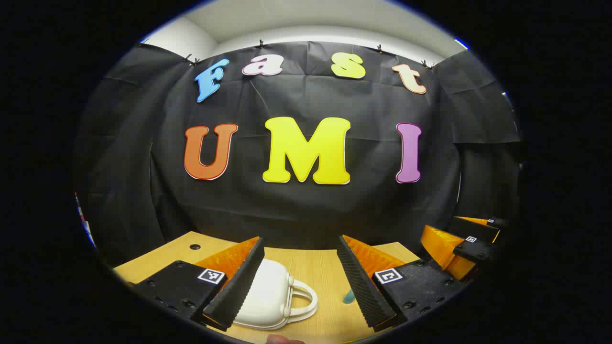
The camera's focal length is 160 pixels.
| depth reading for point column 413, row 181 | 57.6 centimeters |
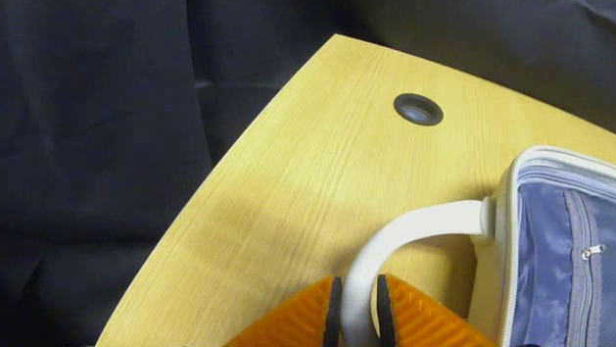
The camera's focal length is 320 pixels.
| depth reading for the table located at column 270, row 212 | 19.6 centimeters |
